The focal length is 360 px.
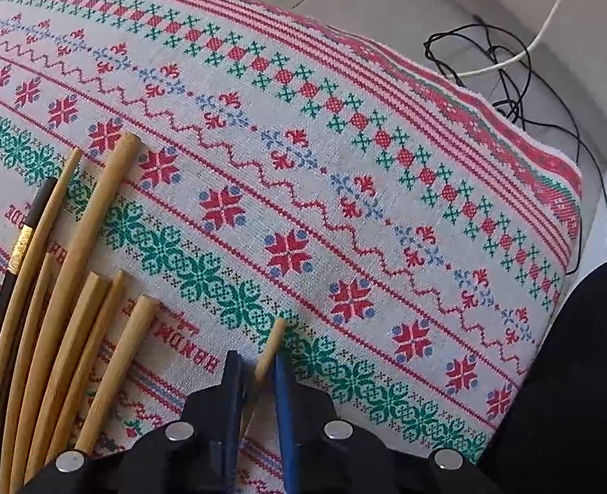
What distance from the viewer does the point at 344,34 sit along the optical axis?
0.150 metres

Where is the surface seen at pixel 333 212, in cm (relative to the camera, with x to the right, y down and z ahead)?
(1.1, -1.2, 12.8)

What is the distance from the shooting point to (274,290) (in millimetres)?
123

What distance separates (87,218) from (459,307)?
0.475 ft

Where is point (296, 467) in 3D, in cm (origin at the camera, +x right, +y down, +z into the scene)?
(0.0, 4.9, 6.9)

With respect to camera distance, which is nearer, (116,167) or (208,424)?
(208,424)

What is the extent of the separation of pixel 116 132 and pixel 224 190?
2.03 inches

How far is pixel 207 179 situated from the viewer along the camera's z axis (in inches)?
4.89

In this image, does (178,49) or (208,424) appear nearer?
(208,424)

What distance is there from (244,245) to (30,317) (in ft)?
0.293

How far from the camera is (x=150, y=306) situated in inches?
4.50

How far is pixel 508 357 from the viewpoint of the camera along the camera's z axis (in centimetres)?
13.2

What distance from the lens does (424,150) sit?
0.440 ft

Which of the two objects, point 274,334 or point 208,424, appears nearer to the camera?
point 208,424

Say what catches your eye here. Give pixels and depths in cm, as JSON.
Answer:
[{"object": "single chopstick", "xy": [268, 351], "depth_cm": 11.9}, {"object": "patterned tablecloth", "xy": [322, 172], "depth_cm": 12.9}]

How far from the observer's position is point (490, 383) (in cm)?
12.9

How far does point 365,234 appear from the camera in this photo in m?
0.128
